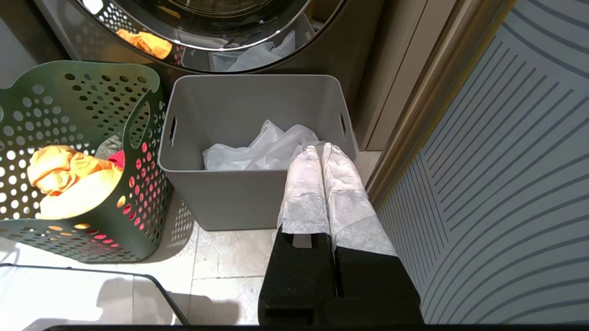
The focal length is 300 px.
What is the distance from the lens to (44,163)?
608 mm

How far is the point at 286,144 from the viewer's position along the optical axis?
2.430ft

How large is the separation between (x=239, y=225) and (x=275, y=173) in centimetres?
26.4

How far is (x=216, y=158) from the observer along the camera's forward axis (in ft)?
2.521

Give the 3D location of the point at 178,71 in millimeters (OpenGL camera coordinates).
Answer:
(-260, 206, -653)

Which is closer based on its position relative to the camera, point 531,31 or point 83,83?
point 531,31

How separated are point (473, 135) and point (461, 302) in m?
0.174

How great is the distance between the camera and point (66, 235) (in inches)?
19.24

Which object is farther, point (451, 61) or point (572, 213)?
point (451, 61)

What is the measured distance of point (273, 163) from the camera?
72.2cm

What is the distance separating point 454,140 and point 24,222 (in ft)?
1.970

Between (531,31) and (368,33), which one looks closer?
(531,31)

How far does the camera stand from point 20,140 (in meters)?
0.587

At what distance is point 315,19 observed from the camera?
22.62 inches

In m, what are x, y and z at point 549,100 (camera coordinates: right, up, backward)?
(0.179, 0.046, -0.210)

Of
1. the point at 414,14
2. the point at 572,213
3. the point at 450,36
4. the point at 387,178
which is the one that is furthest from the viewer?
the point at 414,14

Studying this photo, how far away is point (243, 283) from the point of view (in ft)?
2.230

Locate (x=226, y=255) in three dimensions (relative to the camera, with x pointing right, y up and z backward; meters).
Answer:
(-0.169, -0.217, -0.719)

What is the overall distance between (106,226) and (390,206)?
483 mm

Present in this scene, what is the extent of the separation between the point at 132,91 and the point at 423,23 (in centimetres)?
65.0

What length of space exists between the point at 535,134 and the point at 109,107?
0.822 metres

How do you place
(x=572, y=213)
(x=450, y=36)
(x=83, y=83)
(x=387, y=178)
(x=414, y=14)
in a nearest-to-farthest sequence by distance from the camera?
(x=572, y=213) < (x=450, y=36) < (x=387, y=178) < (x=414, y=14) < (x=83, y=83)

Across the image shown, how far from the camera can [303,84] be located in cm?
68.6
